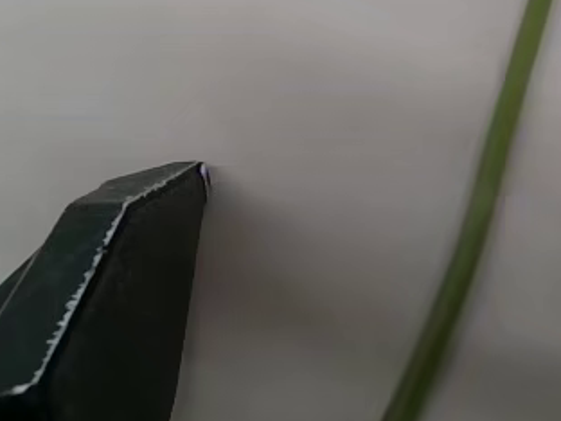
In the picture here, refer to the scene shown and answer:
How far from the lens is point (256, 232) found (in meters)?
0.107

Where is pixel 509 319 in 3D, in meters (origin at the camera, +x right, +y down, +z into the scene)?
(0.034, 0.016, 0.103)

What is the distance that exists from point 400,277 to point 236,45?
0.146 feet

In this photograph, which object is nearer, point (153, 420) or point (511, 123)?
point (153, 420)

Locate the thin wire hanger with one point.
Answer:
(498, 150)

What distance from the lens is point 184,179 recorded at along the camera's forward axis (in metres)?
0.091

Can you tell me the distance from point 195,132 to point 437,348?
49 mm

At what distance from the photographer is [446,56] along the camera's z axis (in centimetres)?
11.2

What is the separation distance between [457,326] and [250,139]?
0.138ft

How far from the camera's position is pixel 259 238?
10.7cm

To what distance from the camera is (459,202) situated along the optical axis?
0.352 feet

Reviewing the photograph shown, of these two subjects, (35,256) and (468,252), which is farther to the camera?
(468,252)

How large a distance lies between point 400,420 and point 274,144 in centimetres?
4.5

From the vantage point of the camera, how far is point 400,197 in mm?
108

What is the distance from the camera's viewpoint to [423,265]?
0.346ft

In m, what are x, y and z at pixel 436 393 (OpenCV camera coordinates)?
(0.022, 0.026, 0.101)

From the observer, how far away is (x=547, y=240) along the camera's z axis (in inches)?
4.13
